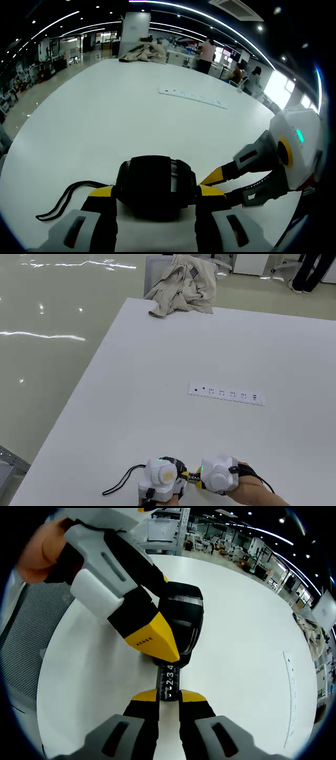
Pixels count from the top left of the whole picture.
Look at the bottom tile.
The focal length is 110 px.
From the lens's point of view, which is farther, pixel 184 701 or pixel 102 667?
pixel 102 667

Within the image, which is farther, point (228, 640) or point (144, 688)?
point (228, 640)

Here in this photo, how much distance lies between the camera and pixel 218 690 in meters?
0.132

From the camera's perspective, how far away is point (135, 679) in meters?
0.130

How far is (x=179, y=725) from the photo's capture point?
0.340 ft

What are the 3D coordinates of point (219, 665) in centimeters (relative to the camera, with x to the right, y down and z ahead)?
(7.4, 4.1, 15.2)

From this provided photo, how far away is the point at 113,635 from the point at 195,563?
408 millimetres

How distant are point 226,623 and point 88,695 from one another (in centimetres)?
26.7

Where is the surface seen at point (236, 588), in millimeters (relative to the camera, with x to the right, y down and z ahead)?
(228, -167, 302)

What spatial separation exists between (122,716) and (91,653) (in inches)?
5.01

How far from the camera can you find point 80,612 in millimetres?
181

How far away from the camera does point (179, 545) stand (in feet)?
2.148

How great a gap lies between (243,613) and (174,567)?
25.7cm

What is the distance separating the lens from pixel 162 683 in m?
0.116

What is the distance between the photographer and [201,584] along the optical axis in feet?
0.892

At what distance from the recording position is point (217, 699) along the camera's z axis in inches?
4.90
